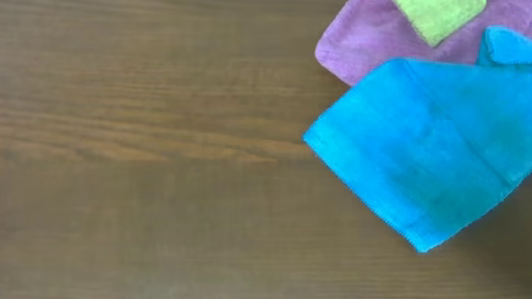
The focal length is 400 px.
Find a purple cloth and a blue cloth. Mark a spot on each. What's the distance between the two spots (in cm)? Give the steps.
Purple cloth: at (371, 36), depth ≈ 43.2 cm
Blue cloth: at (433, 137), depth ≈ 38.6 cm
Difference in the image plane ≈ 13.0 cm
Depth difference = 43.2 - 38.6 = 4.6 cm
Total distance = sqrt(difference in the image plane^2 + depth difference^2) = sqrt(13.0^2 + 4.6^2) = 13.8 cm
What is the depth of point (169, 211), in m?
0.39
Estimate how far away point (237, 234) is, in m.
0.38
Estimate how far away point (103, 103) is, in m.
0.42
